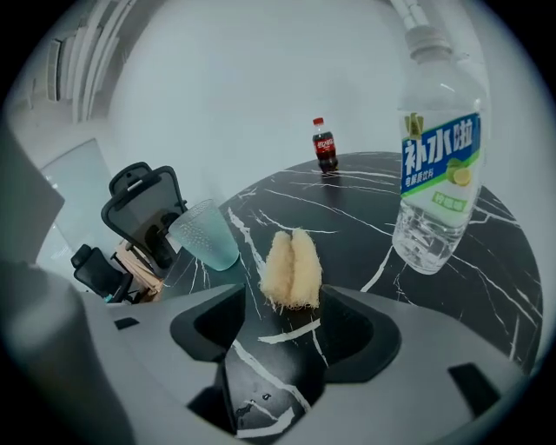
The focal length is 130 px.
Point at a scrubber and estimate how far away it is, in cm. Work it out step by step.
Location: (291, 267)
Edge pixels: (266, 267), (321, 270)
Size in the image = sqrt((321 - 266)^2 + (270 - 267)^2) = 55 px
Actual size ≈ 5.6 cm
Depth = focal length * actual size / size in the image = 130 * 5.6 / 55 = 13.2 cm
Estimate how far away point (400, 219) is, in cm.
10.1
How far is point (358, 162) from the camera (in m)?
0.37
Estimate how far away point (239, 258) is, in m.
0.21
